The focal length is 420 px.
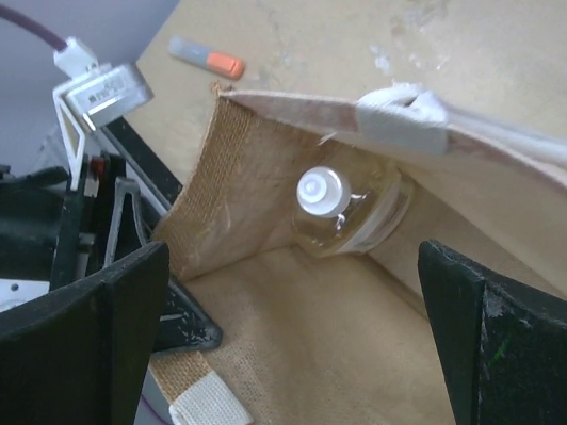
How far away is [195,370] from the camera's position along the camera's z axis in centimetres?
25.5

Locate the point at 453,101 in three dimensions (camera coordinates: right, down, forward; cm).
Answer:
(16.5, -10.8, 39.9)

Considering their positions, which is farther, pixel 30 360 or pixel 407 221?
pixel 407 221

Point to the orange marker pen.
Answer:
[206, 55]

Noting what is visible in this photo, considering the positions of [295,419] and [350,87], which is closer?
[295,419]

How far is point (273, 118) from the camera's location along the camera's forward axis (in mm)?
207

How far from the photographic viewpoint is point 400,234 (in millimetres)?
403

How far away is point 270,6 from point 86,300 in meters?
0.482

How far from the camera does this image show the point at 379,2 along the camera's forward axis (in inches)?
17.26

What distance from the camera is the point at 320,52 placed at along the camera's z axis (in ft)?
1.517

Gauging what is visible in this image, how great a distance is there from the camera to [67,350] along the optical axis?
8.6 cm

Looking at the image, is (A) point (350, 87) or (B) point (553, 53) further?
(A) point (350, 87)

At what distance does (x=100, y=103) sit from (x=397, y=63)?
312 mm

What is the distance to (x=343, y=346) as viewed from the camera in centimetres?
32.6

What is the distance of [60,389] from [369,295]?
32.1cm

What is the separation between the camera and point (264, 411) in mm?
252

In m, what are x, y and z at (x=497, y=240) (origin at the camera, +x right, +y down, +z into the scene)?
(0.181, 0.023, 0.349)

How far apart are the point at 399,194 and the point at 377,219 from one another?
1.37 inches
